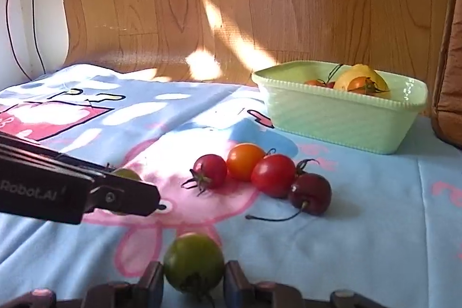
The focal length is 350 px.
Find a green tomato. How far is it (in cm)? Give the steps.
Position in the image: (194, 261)
Endpoints: (181, 292), (208, 236)
Size in pixels = √((208 - 181)² + (292 - 236)²) = 62 px
True size ≈ 2.5 cm
Depth = focal length · true size / size in pixels = 350 · 2.5 / 62 = 14.1 cm
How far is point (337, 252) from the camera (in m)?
0.182
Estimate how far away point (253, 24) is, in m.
0.483
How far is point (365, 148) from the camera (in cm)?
28.7
